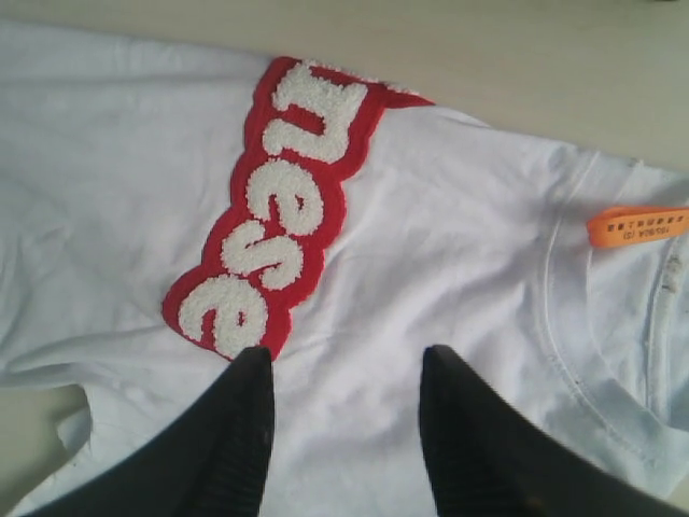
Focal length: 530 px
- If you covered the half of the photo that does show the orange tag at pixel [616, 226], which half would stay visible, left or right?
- Left
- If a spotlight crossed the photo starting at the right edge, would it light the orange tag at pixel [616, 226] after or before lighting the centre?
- Before
